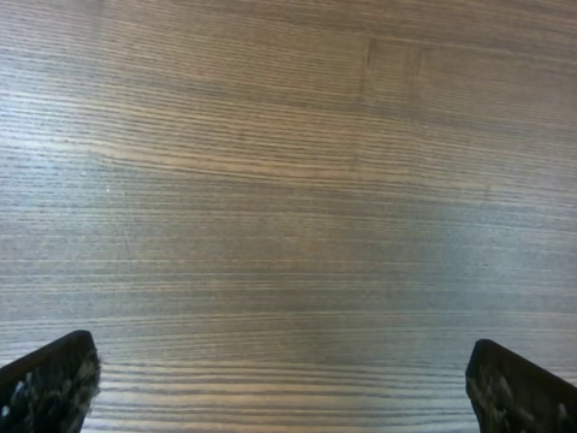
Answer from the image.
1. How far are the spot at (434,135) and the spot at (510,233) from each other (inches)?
~3.8 in
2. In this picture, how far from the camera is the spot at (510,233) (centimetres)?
28.8 cm from the camera.
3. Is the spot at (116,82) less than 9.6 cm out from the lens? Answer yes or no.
No.
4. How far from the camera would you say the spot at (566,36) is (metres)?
The spot at (566,36) sits about 0.285 m away.
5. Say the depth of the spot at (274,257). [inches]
10.0 in or so.
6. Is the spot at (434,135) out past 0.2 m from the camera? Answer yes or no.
Yes.
